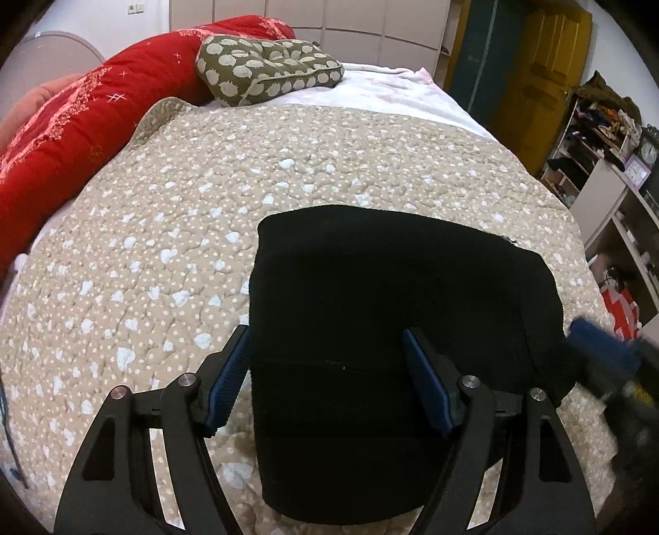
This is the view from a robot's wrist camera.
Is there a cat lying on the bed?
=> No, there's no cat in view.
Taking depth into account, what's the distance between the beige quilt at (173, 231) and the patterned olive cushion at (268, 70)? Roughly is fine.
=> Approximately 42 centimeters.
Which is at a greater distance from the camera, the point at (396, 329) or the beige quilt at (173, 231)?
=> the beige quilt
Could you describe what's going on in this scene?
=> A pair of black grippers reaches over a bed, where a piece of black fabric lies on a patterned spread. Bright red bedding and a cushion are at the far end. To the right are cluttered shelves and a wooden door.
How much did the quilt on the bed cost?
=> I can't tell its price from the photo.
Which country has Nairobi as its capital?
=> Kenya
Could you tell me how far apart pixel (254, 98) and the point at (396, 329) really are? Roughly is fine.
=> Straight line: 51 centimeters.
